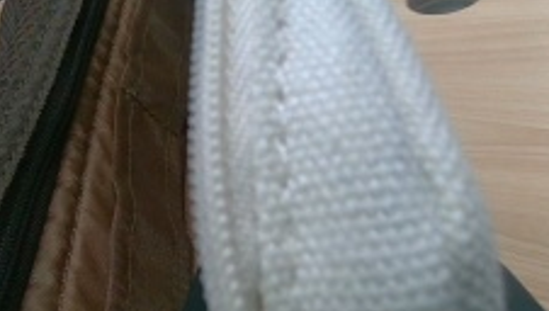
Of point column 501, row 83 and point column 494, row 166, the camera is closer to point column 494, row 166.
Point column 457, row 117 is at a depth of 259 millimetres.
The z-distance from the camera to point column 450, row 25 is 320 millimetres.
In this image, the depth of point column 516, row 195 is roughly 216 millimetres.
